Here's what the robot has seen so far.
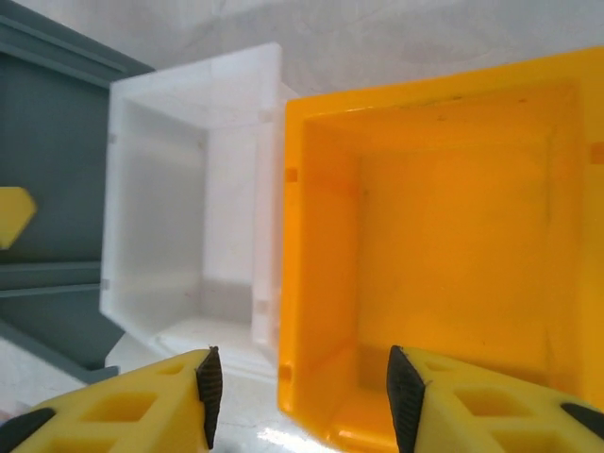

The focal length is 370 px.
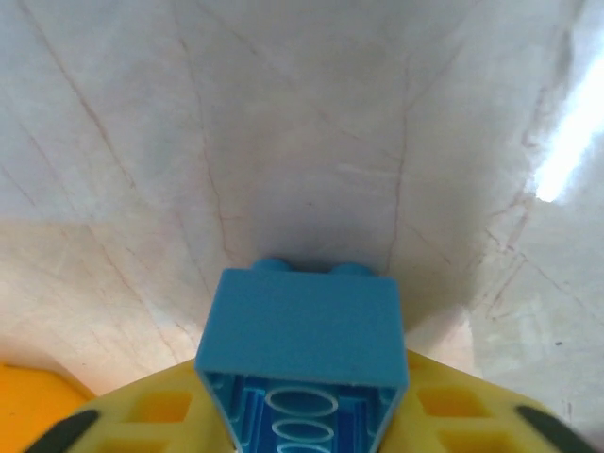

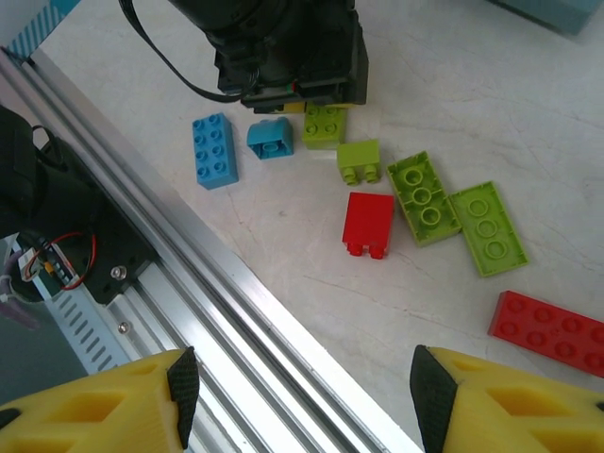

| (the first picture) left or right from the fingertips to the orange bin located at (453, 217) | right |
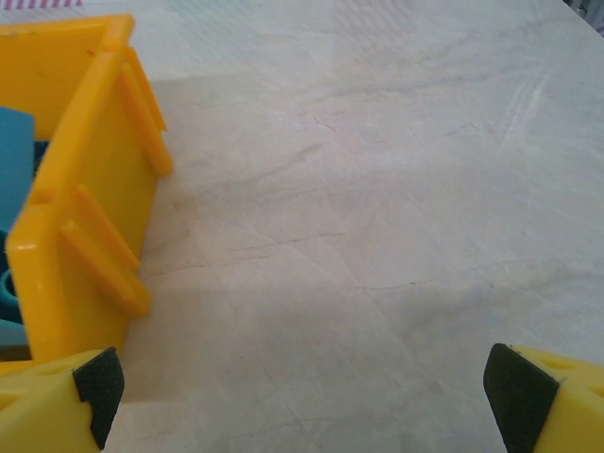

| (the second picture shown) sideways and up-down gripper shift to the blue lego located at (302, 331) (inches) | left: 0.0 / up: 1.3 |
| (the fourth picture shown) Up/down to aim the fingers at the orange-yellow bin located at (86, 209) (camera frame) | up |
